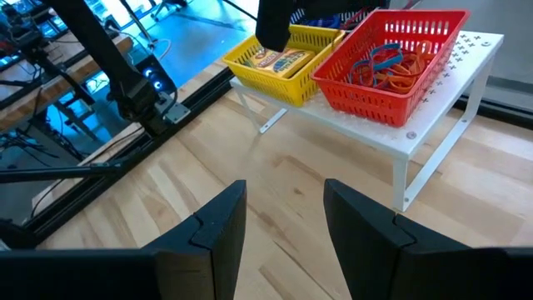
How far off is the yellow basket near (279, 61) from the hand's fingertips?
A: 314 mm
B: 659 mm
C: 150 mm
A: 314 mm
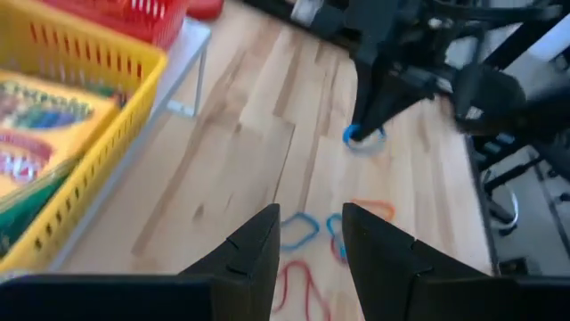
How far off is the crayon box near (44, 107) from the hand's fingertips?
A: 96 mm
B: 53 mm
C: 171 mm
C: 171 mm
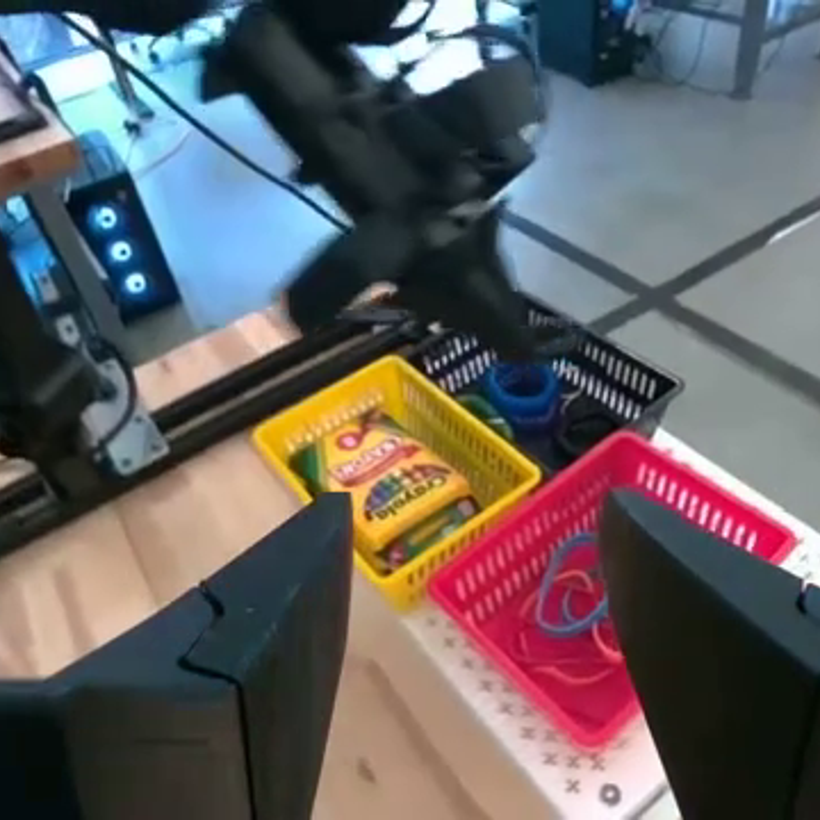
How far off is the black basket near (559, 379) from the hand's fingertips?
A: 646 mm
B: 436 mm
B: 436 mm
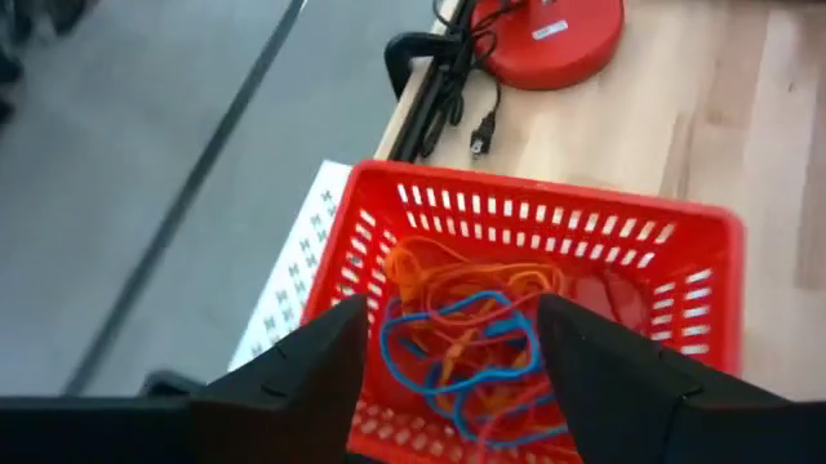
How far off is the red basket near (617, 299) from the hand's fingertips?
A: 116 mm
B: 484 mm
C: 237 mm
A: 116 mm
